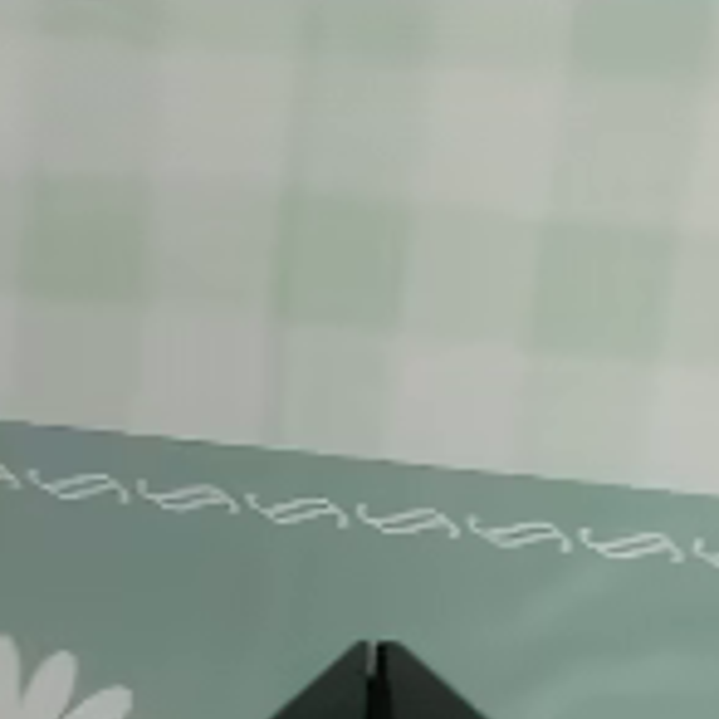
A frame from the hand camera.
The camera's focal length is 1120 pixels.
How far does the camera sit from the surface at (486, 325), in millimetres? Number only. 360
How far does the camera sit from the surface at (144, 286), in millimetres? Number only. 368
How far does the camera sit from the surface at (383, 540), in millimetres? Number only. 370
